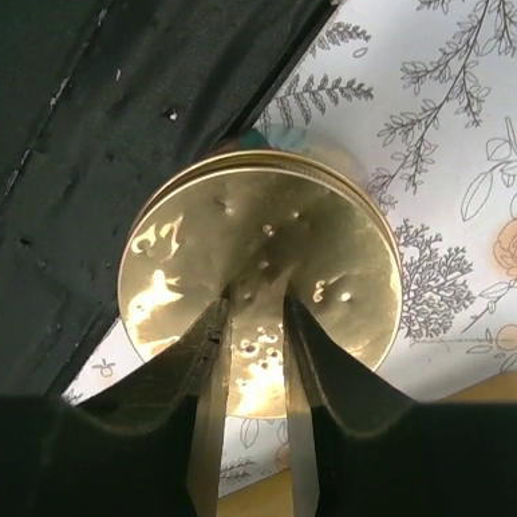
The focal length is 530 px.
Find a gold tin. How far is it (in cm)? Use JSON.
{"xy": [253, 223], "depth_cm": 14.0}
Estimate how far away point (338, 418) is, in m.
0.065
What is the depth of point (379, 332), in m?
0.150
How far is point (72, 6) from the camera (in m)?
0.189
